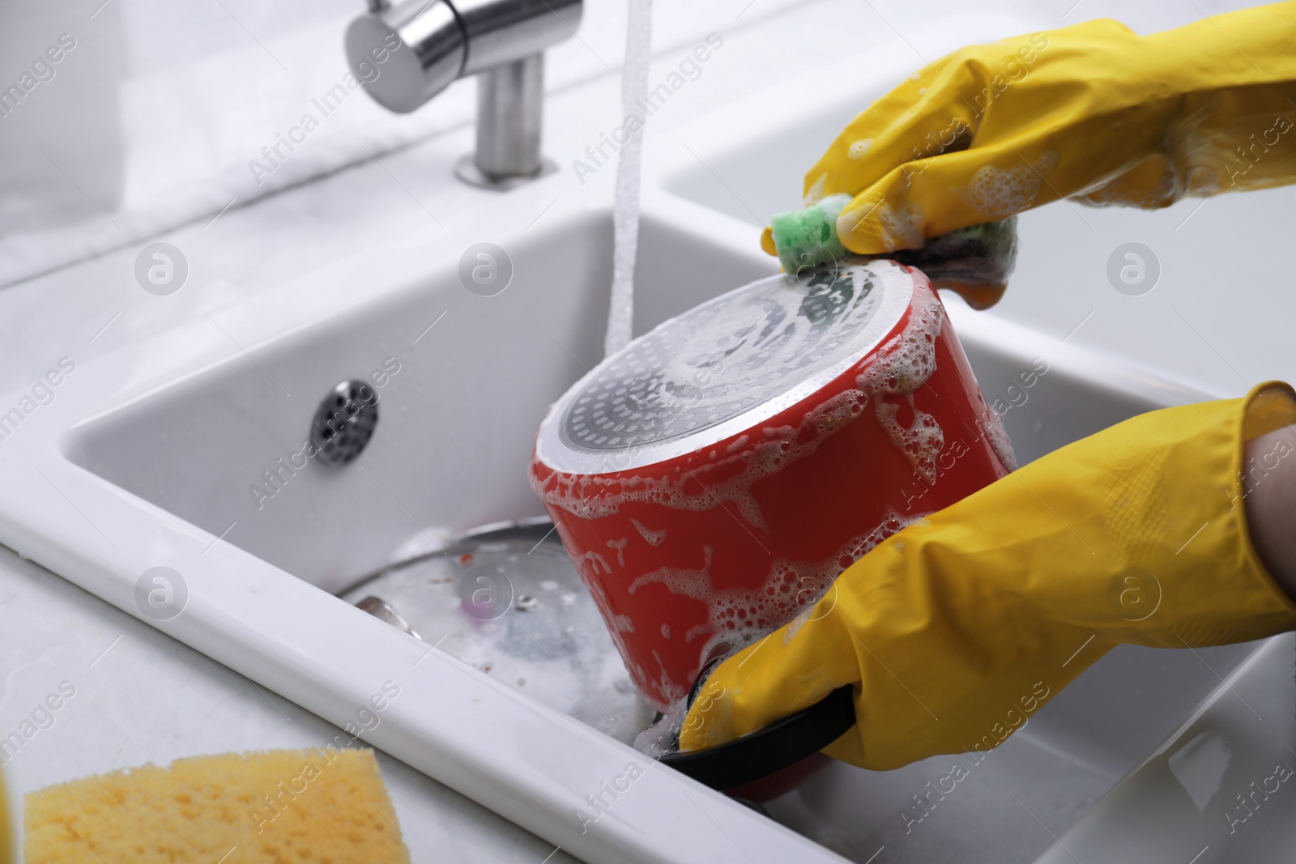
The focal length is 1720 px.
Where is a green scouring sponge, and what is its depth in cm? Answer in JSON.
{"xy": [809, 233], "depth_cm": 74.6}
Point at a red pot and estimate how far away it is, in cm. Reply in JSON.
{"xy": [760, 459], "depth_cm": 63.8}
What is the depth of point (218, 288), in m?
0.900
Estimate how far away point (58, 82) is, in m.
0.904
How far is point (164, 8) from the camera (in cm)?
97.3
